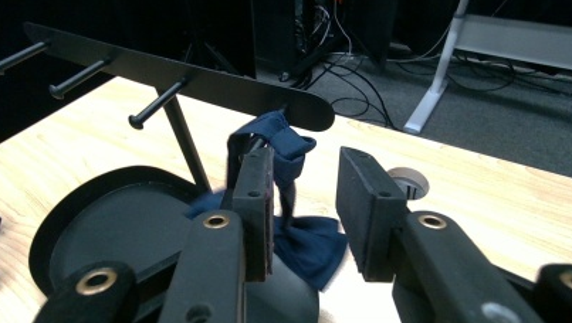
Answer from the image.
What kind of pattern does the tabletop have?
Light wood grain
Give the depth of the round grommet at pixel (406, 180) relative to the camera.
14.3 inches
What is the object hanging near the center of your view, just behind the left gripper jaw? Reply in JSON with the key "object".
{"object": "dark blue cloth"}
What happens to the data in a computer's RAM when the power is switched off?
It is lost, because ordinary RAM only holds data while it has power.
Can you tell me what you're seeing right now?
My gripper's open jaws are in front of a black stand with pegs and a round tray on a light wooden table, with a dark blue cloth hanging from one peg and cables on the carpet behind.
